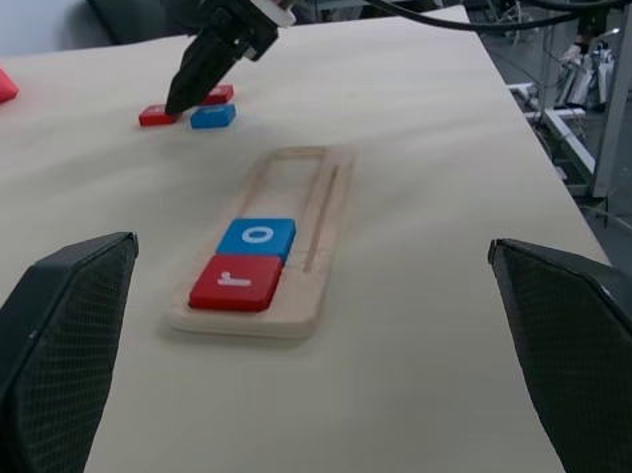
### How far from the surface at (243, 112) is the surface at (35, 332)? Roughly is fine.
roughly 15 in

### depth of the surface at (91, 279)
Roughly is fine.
roughly 3 in

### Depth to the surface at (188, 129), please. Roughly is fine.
roughly 16 in

